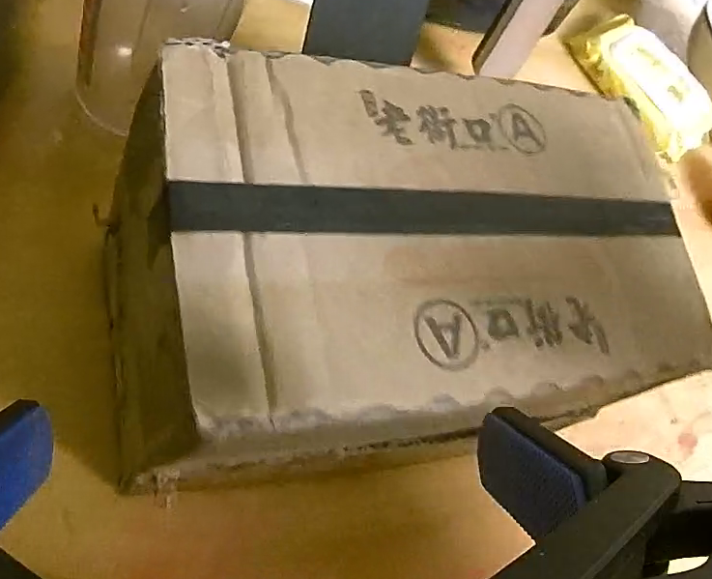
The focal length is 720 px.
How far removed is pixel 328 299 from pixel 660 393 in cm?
35.5

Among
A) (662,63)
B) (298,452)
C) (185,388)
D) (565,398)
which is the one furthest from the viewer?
(662,63)

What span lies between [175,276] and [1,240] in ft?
0.595

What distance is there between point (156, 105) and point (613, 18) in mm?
520

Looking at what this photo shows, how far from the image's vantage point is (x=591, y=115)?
28.9 cm

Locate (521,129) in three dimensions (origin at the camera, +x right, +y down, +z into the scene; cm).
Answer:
(6.4, -6.0, 26.6)

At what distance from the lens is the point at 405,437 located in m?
0.205

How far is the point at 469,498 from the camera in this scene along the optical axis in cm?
37.3

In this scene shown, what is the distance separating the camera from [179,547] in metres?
0.301

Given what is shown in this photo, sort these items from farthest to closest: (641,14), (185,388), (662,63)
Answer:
(641,14)
(662,63)
(185,388)

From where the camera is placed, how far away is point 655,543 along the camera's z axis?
89mm

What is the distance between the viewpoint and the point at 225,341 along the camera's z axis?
0.601 feet

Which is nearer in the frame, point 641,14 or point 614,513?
point 614,513

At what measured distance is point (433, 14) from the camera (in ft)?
1.655

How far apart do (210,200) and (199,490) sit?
0.551 ft

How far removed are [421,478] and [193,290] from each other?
21.9 cm

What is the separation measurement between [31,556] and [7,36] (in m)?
0.231

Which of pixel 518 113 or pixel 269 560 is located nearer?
pixel 518 113

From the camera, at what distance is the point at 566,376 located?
0.227 meters

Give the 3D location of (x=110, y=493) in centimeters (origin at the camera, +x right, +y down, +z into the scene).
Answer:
(-10.6, 9.1, 29.7)

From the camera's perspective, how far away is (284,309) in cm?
19.4

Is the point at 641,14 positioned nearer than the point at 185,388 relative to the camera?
No

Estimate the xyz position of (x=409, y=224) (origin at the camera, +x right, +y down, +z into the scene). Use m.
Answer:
(0.017, -0.020, 0.223)
